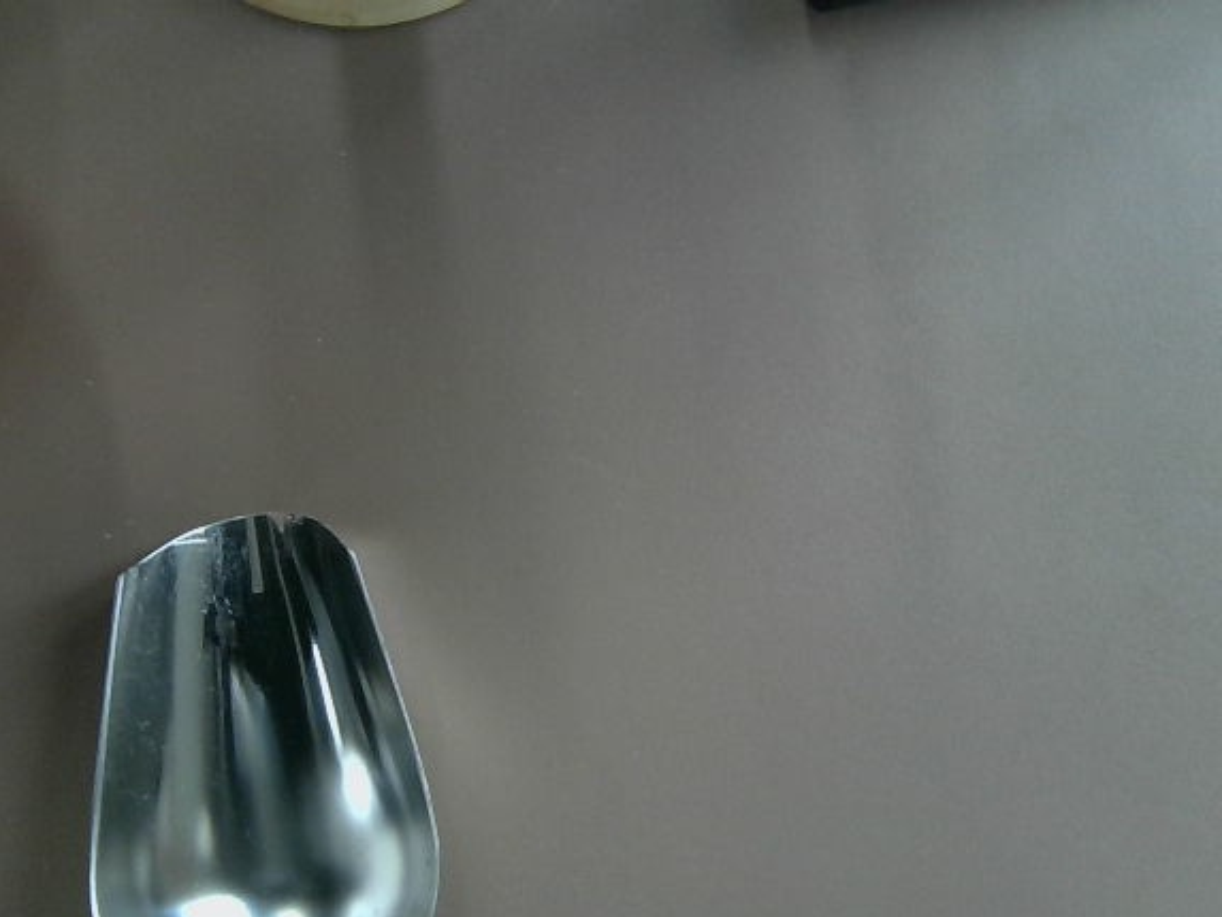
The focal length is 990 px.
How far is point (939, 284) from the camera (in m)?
0.297
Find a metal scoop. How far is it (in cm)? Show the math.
Position in the image: (267, 851)
Opposite edges: (99, 768), (421, 768)
Apparent size = 421 − 99 = 322 px
Real size ≈ 9.1 cm
Distance = focal length × real size ÷ apparent size = 990 × 9.1 ÷ 322 = 28.0 cm
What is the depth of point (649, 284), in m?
0.297
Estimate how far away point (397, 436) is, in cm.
30.1
